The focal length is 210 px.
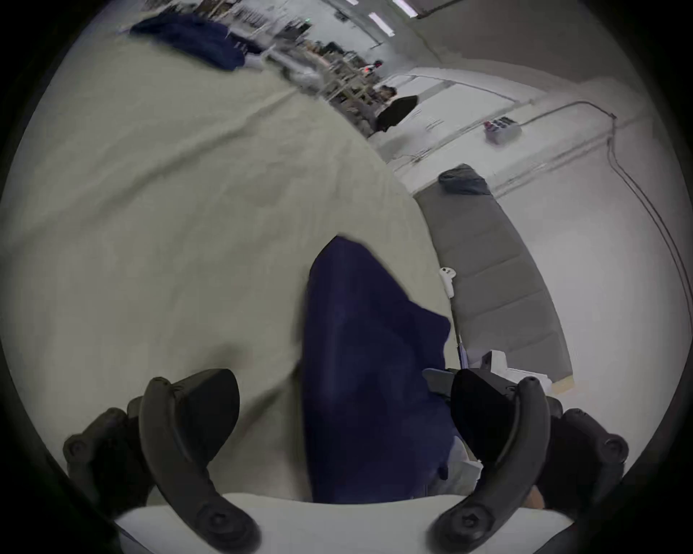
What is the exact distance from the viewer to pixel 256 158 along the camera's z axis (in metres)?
0.205

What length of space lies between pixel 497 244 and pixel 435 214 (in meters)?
0.365

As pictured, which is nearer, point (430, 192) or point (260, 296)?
point (260, 296)

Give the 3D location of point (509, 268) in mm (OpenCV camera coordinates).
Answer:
(604, -36, 611)

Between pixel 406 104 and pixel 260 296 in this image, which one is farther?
pixel 406 104

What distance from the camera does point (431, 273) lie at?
2.048 feet

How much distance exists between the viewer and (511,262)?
0.612 metres

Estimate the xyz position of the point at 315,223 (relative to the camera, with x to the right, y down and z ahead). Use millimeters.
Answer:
(-38, -67, 246)

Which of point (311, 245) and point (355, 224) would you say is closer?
point (311, 245)

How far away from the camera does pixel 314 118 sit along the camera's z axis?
0.413 metres

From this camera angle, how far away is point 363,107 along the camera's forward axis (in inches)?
88.87

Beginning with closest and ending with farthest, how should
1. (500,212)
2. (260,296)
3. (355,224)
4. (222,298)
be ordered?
(222,298) < (260,296) < (355,224) < (500,212)

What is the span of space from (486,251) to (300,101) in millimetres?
824

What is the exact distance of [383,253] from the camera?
0.370 meters

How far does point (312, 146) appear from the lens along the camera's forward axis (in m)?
0.331

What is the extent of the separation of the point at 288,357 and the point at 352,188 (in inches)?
13.47

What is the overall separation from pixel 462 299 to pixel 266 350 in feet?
2.488

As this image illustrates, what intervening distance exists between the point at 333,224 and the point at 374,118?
9.709ft

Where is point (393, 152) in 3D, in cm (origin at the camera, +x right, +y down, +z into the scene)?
(72.3, -193.8, 274.8)

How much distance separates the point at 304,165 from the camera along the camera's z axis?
283 mm

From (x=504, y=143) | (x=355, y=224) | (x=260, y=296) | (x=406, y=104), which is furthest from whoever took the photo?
(x=406, y=104)

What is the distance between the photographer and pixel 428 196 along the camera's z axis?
3.362ft

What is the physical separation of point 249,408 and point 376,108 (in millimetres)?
3392
